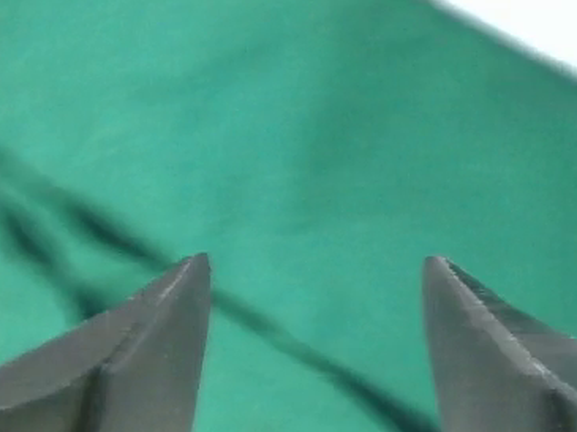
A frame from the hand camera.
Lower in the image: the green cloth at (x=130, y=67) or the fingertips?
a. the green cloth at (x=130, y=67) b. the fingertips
b.
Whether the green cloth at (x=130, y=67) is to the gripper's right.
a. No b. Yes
a.
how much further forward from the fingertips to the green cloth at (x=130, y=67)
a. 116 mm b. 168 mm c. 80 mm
a.
